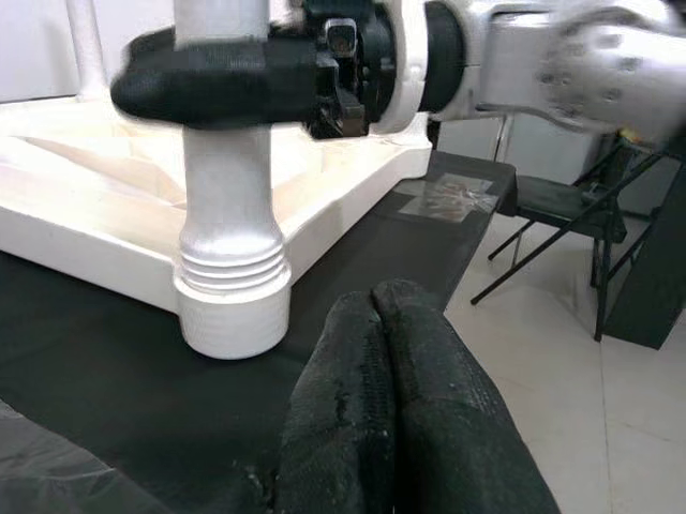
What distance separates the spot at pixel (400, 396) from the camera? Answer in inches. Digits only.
2.5

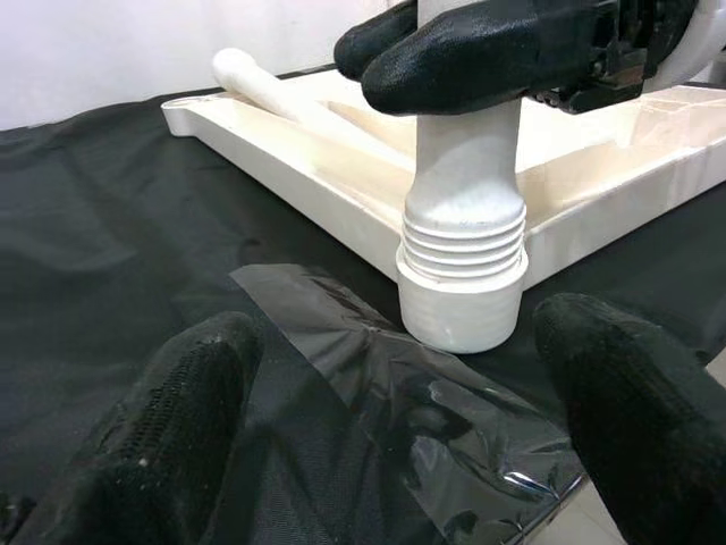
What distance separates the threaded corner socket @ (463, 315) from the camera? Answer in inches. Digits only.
7.5

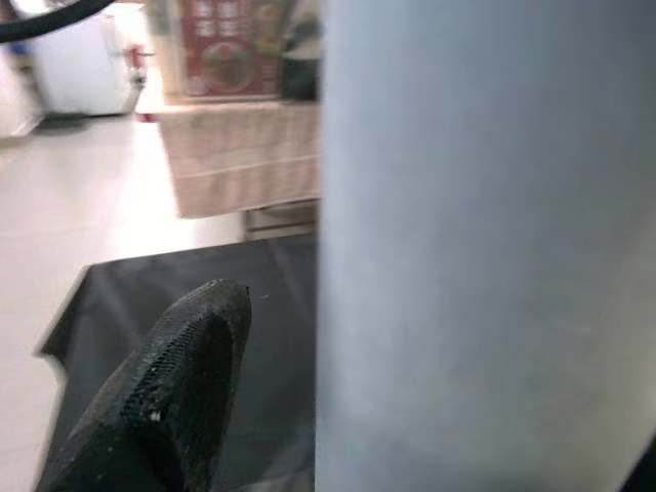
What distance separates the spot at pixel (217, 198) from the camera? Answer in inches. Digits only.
34.7

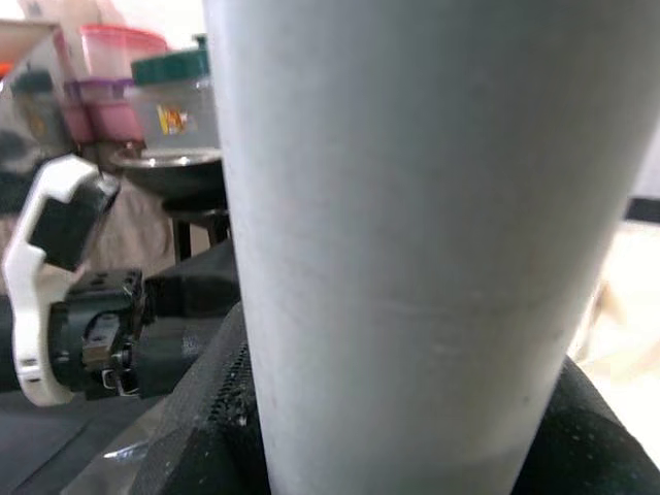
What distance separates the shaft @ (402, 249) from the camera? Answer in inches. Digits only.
1.9

